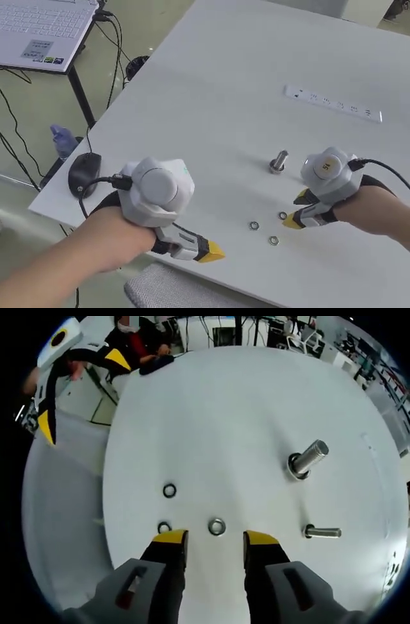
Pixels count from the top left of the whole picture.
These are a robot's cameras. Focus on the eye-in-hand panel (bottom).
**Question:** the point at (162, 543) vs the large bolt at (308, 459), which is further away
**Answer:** The more distant is the large bolt at (308, 459).

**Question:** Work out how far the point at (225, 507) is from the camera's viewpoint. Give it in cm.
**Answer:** Approximately 14.7 cm.

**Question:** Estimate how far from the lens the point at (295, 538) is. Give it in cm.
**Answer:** Close to 12.4 cm.

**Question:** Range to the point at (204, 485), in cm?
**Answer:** 15.7 cm or so.

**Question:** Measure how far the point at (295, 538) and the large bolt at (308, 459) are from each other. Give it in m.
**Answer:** Looks like 0.092 m.

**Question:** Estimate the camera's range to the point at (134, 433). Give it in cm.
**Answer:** 19.9 cm, roughly.

